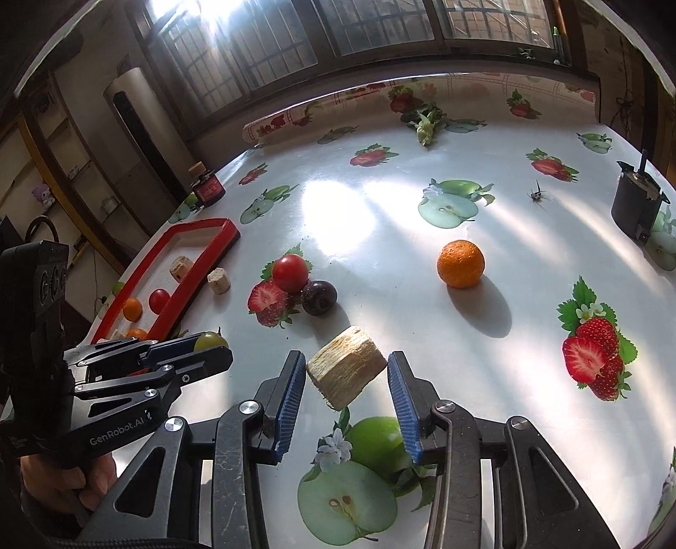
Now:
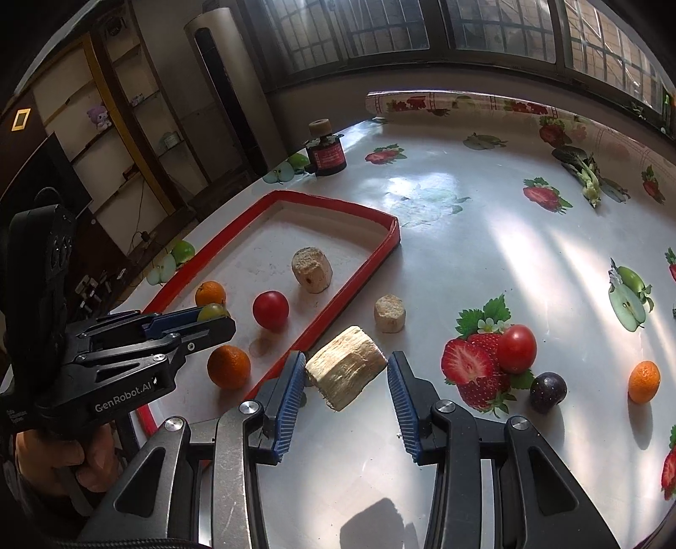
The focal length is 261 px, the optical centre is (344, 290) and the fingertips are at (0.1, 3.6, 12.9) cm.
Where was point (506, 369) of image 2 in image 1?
[288, 291]
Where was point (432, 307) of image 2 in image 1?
[250, 269]
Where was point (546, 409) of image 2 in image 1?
[323, 312]
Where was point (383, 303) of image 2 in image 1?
[211, 274]
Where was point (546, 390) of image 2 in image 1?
[306, 294]
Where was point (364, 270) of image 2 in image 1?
[203, 258]
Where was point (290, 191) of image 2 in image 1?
[178, 224]
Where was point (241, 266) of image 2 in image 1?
[152, 286]
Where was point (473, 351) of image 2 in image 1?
[269, 288]
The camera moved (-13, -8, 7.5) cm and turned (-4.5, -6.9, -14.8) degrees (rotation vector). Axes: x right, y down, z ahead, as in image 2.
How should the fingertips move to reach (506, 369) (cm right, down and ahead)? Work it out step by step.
Match in image 1: (288, 291)
Lens distortion: too large to triangulate
Depth by eye: about 14.6 cm
Right of the camera: about 11.0 cm
Down from the camera: about 5.3 cm
Offset = (right, down, depth) - fingertips = (11.0, 5.3, 14.6) - (0.1, 3.6, 12.9) = (10.9, 1.7, 1.7) cm
Would closing now pinch that exact spot? no
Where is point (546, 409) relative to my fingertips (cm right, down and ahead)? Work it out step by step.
Match in image 1: (323, 312)
Lens distortion: too large to triangulate
Depth by eye: about 11.7 cm
Right of the camera: about 13.1 cm
Down from the camera: about 7.7 cm
Offset = (right, down, depth) - fingertips = (13.1, 7.7, 11.7) - (0.1, 3.6, 12.9) = (13.0, 4.1, -1.2) cm
Would closing now pinch that exact spot? no
